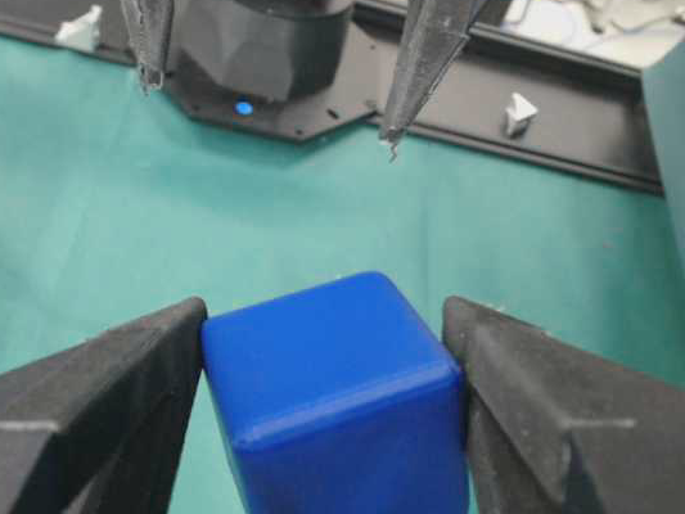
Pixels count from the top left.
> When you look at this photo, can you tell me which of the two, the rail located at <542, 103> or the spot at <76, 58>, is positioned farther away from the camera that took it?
rail located at <542, 103>
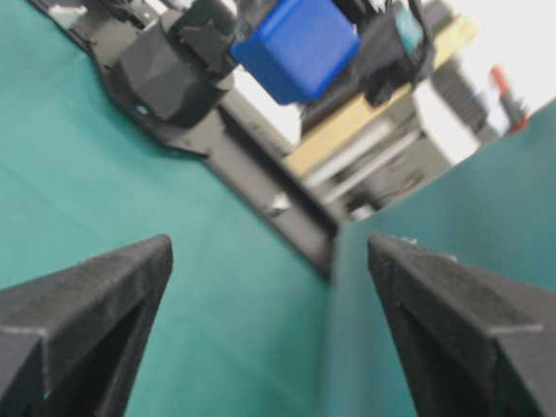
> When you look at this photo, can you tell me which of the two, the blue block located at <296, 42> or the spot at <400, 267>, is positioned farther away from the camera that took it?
blue block located at <296, 42>
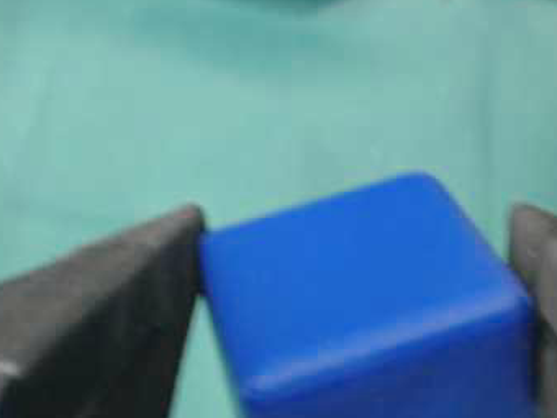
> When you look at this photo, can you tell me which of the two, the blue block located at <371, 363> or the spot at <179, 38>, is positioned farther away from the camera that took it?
spot at <179, 38>
